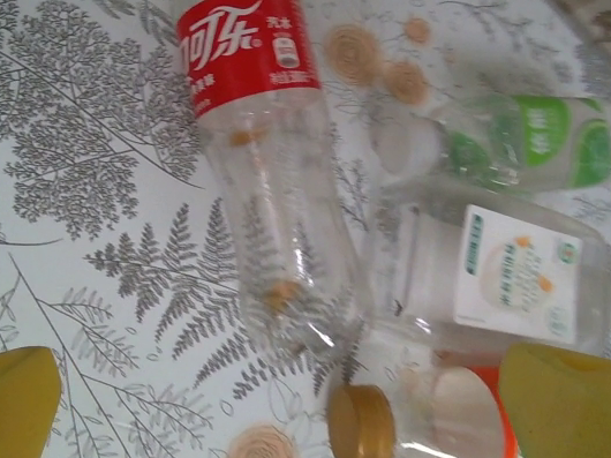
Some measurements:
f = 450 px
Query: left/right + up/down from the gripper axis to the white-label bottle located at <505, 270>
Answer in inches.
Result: Right: 4.7 inches; down: 2.5 inches
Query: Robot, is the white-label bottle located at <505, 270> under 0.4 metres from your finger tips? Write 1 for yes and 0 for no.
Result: 1
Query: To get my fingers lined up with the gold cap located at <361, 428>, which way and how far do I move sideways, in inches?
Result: Right: 1.6 inches
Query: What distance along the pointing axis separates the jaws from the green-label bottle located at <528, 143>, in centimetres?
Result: 16.4 centimetres
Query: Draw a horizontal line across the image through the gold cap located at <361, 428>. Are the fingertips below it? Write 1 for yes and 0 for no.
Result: 0
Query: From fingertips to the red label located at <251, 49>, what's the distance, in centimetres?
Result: 13.5 centimetres
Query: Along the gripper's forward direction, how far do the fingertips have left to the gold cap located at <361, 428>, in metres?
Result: 0.072 metres
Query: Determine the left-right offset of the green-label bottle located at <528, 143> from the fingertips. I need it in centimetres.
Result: Right: 13.7 centimetres
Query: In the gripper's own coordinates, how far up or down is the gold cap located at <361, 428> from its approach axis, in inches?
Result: Down: 4.5 inches
